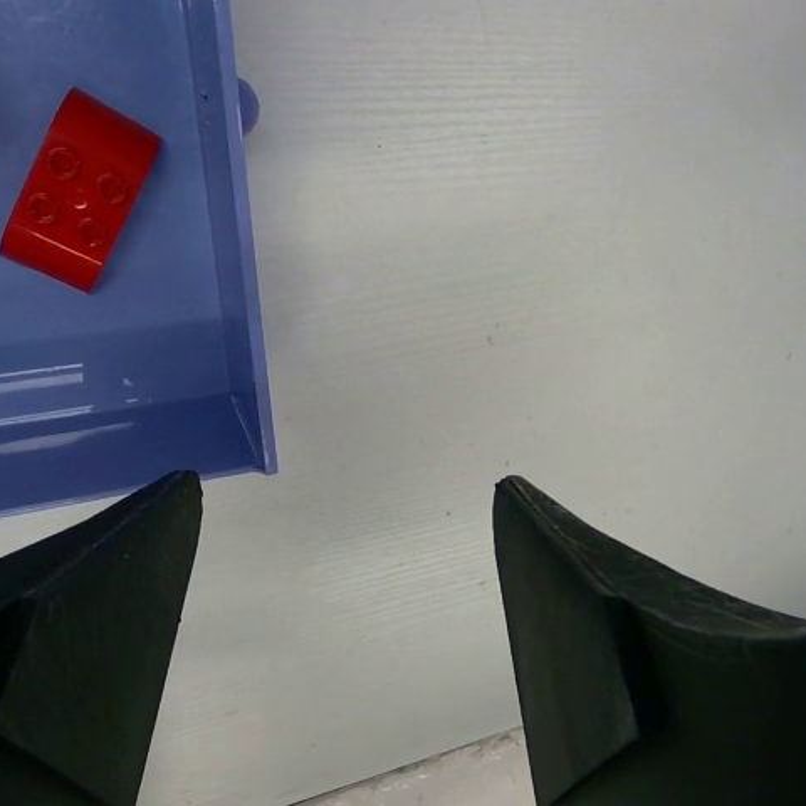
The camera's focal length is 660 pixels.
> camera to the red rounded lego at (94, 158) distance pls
8.2 inches
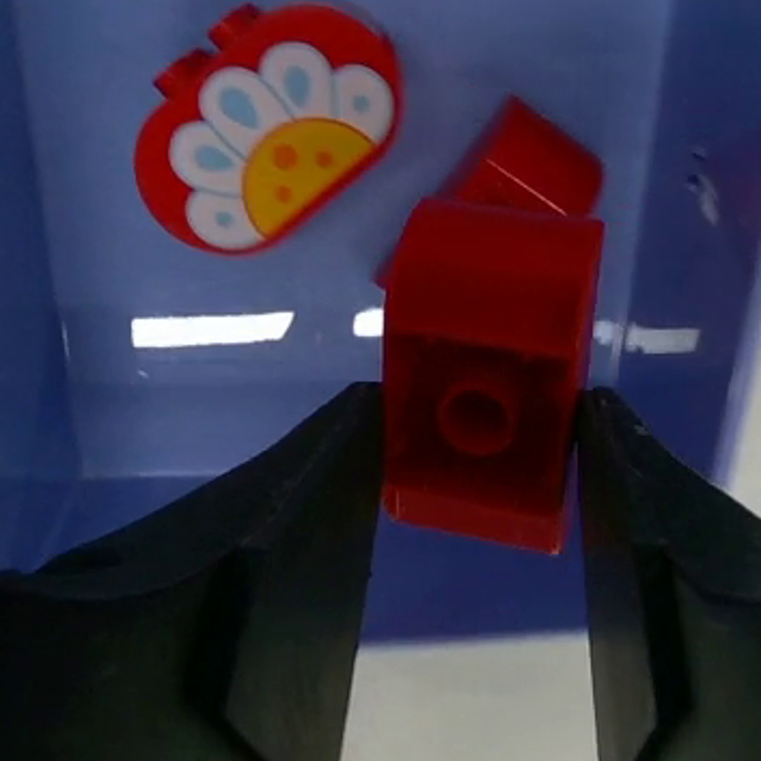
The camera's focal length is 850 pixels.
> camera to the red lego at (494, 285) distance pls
5.1 inches
